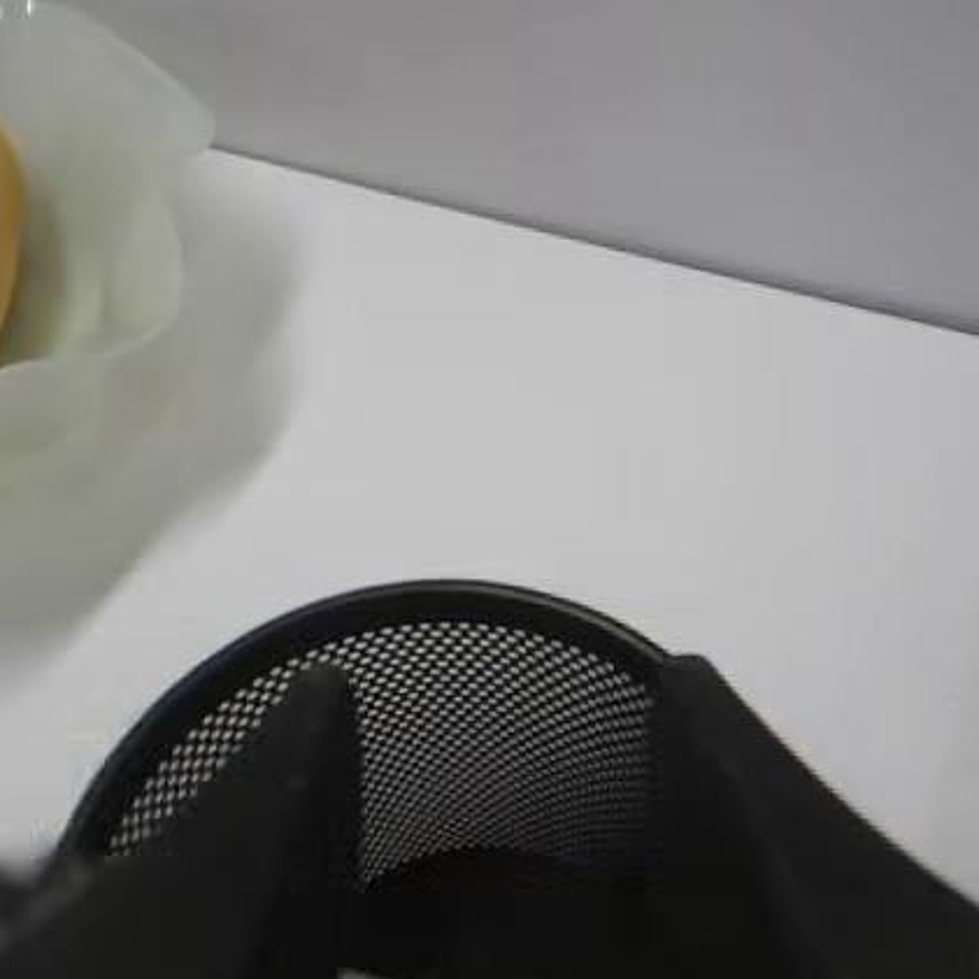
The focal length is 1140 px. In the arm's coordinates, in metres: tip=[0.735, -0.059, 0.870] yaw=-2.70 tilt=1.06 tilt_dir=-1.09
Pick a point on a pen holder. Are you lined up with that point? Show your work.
Pen holder: pixel (468, 675)
Going straight down, the gripper lands at: (537, 969)
Gap right in the picture ≈ -0.007 m
Gap up in the picture ≈ 0.027 m
Picture right, in the arm's axes = (cos(yaw), sin(yaw)) = (cos(-2.70), sin(-2.70)) = (-0.904, -0.427)
Picture up, in the arm's axes = (-sin(yaw), cos(yaw)) = (0.427, -0.904)
Move = gap right × picture right + gap up × picture up = -0.007 × (-0.904, -0.427) + 0.027 × (0.427, -0.904) = (0.018, -0.021) m
Goal = tip + move = (0.735, -0.059) + (0.018, -0.021) = (0.753, -0.080) m
Length of the move = √(0.018² + (-0.021)²) = 0.028 m
Lined up (within 0.02 m)? 0.028 ≥ 0.02, so no
